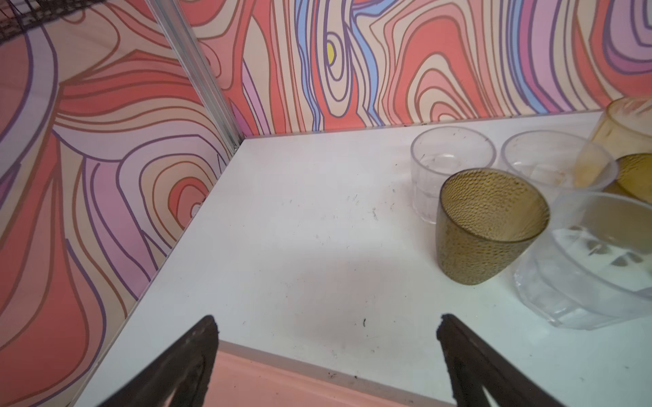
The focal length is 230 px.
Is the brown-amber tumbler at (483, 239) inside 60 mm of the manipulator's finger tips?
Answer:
no
